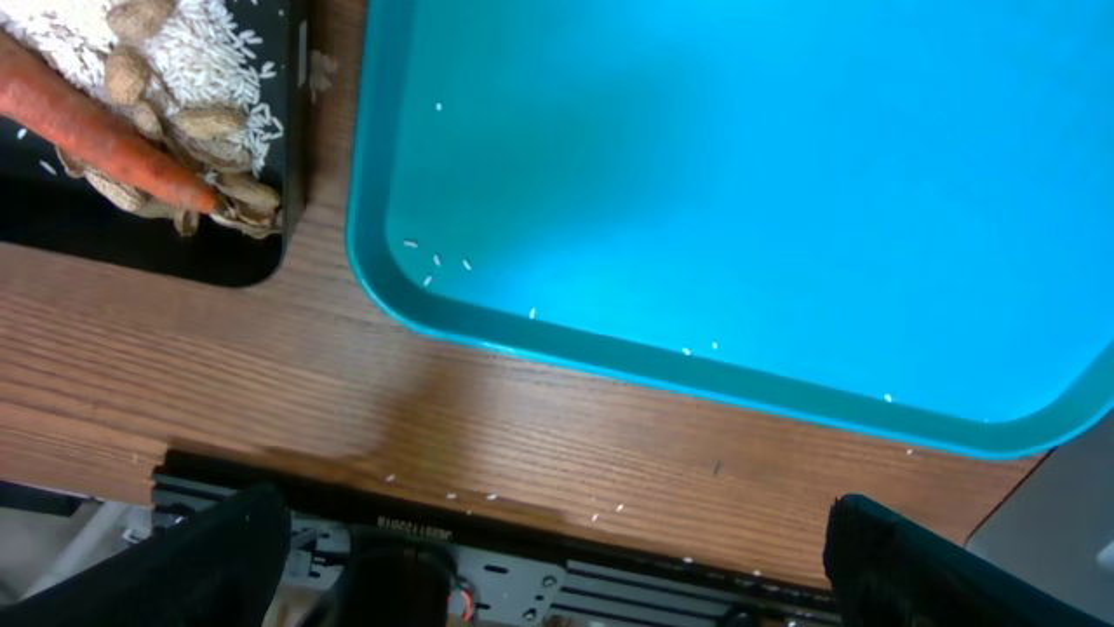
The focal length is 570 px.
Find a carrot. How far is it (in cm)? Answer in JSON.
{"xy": [44, 103], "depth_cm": 20.2}
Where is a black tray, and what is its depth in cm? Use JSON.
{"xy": [60, 218], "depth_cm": 24.3}
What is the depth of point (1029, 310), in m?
0.292
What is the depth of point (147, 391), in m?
0.309
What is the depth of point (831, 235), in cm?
26.8
